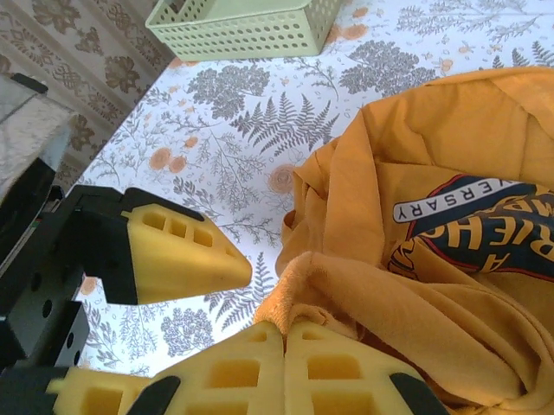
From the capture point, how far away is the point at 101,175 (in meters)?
0.547

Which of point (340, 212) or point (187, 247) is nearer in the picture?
point (187, 247)

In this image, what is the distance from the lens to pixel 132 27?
618 millimetres

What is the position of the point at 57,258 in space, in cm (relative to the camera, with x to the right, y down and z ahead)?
(-8.4, 2.0, 12.7)

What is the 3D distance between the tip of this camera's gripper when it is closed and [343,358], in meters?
0.025

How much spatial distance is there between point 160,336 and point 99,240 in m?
0.268

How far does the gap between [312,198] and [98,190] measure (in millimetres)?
210

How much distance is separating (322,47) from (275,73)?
2.95 inches

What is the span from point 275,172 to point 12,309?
330 millimetres

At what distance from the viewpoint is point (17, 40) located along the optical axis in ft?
1.648

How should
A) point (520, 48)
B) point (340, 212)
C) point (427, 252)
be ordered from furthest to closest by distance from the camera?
point (520, 48)
point (340, 212)
point (427, 252)

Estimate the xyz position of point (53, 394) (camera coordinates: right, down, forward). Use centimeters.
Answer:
(-6.1, 5.1, 9.0)

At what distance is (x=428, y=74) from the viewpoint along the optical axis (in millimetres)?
388

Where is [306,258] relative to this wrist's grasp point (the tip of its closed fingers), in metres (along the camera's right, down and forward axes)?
(0.007, -0.020, 0.011)

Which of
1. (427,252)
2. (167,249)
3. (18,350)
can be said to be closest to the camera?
(18,350)

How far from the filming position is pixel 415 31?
42.5cm

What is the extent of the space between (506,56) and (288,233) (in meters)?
0.304

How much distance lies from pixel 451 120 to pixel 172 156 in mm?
369

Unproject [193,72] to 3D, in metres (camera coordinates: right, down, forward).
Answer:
(-0.146, -0.230, 0.572)

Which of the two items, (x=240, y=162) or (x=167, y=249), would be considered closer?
(x=167, y=249)

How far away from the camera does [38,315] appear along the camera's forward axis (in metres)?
0.115

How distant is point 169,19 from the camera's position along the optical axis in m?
0.565

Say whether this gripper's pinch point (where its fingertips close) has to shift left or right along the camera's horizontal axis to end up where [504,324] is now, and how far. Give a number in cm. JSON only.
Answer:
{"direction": "right", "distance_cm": 12.2}

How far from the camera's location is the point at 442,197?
30.4 centimetres

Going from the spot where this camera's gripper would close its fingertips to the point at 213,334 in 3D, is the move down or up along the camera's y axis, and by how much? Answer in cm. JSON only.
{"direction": "down", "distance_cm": 9.7}

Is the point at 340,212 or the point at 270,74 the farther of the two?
the point at 270,74

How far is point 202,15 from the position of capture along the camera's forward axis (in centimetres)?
62.5
